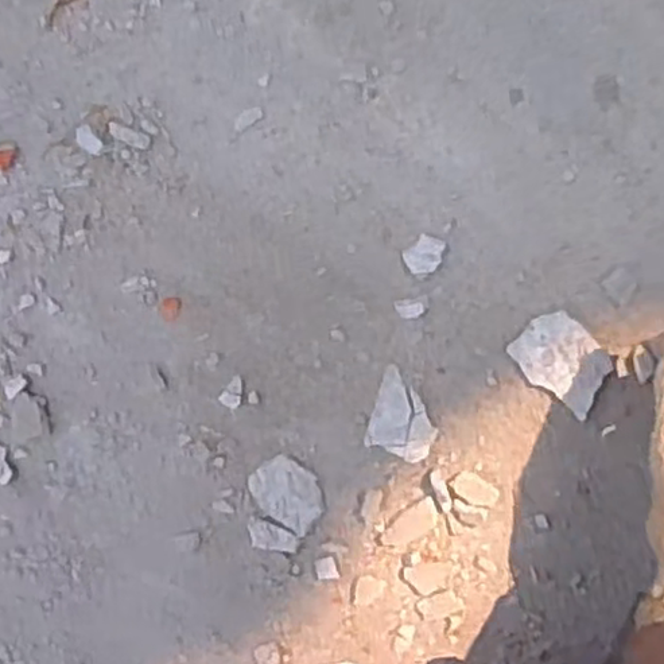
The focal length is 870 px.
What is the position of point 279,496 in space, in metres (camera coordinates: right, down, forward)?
(-0.027, 0.082, 0.440)

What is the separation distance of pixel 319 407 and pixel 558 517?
12.5cm

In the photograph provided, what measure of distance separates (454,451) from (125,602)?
19.0cm

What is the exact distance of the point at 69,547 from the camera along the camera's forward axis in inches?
18.13

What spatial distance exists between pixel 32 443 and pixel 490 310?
24.8cm

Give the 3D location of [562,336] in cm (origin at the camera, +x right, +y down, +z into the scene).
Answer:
(10.7, 0.2, 41.5)

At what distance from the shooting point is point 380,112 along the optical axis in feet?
1.402

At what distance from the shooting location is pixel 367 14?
424 mm

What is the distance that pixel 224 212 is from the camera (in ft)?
1.445

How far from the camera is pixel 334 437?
1.436ft

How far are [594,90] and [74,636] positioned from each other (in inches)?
15.00

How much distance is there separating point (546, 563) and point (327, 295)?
166 mm

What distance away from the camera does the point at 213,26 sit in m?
0.435

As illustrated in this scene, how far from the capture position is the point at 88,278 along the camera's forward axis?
0.453 m

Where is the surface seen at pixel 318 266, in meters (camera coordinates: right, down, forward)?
(-0.007, -0.033, 0.436)

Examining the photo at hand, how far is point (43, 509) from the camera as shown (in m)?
0.461

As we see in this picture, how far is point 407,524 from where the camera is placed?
43.6 cm

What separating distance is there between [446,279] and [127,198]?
0.169 metres
